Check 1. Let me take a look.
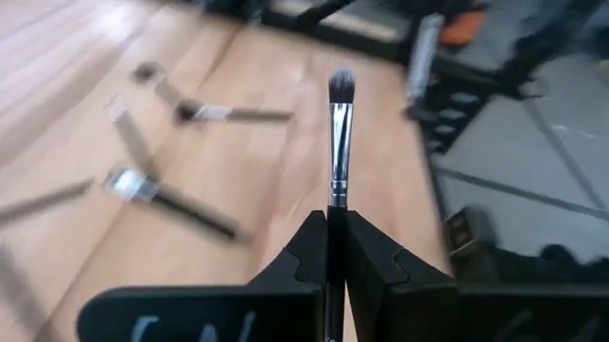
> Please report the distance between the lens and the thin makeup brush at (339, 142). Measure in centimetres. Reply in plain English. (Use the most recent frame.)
It's roughly 9.7 cm from the lens.
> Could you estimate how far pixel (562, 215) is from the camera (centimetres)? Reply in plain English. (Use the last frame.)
Somewhere near 180.3 cm.
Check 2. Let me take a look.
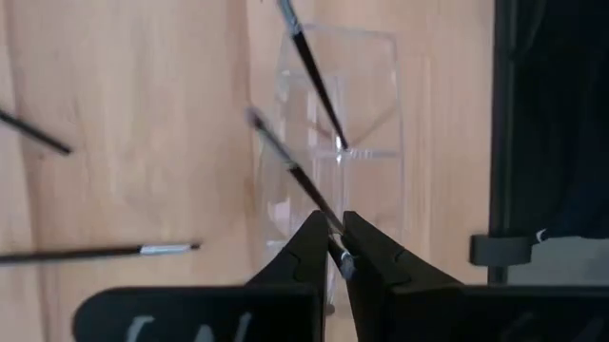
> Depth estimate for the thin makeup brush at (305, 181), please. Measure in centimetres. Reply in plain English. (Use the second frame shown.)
Roughly 22.3 cm from the viewpoint.
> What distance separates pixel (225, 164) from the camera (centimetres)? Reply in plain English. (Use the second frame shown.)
21.1 cm or so.
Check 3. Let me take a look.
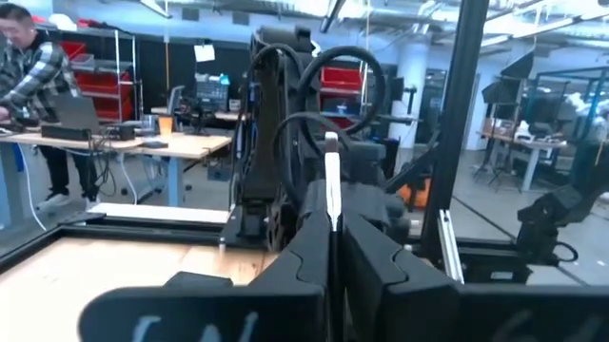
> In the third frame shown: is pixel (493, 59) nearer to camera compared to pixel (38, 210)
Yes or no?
no
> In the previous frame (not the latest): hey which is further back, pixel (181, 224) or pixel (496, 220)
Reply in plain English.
It's pixel (496, 220).
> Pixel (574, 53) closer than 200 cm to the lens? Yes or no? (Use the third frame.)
no
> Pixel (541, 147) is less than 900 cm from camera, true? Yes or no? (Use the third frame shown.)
yes
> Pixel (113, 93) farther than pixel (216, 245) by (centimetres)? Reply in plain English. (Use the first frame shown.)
Depth difference is 9.8 cm.
